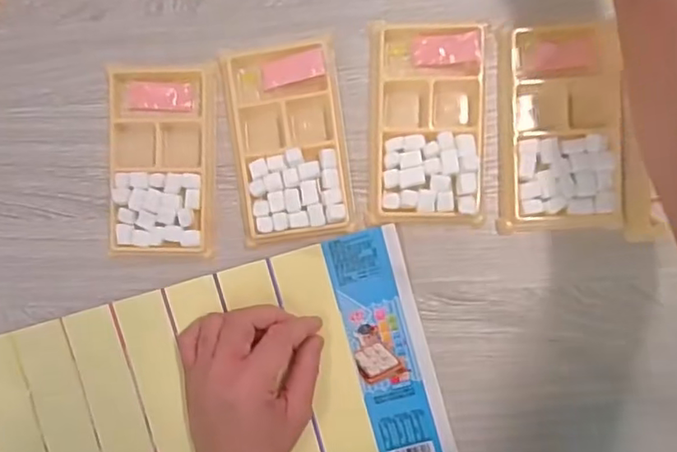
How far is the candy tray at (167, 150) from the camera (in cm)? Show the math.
Endpoints: (160, 68), (160, 253)
Actual span ≈ 13.0 cm
Span in the image = 253 - 68 = 185 px
Focal length ≈ 580 px
Distance from the camera = focal length × actual span / span in the image = 580 × 13.0 / 185 = 40.8 cm
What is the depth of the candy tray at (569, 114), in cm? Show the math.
Endpoints: (559, 25), (562, 227)
Actual span ≈ 13.3 cm
Span in the image = √((562 - 559)² + (227 - 25)²) = 202 px
Distance from the camera = focal length × actual span / span in the image = 580 × 13.3 / 202 = 38.2 cm
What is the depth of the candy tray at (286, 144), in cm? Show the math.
Endpoints: (274, 46), (304, 240)
Actual span ≈ 13.3 cm
Span in the image = √((304 - 274)² + (240 - 46)²) = 196 px
Distance from the camera = focal length × actual span / span in the image = 580 × 13.3 / 196 = 39.4 cm
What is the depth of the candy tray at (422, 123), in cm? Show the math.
Endpoints: (429, 24), (427, 222)
Actual span ≈ 13.2 cm
Span in the image = √((429 - 427)² + (222 - 24)²) = 198 px
Distance from the camera = focal length × actual span / span in the image = 580 × 13.2 / 198 = 38.7 cm
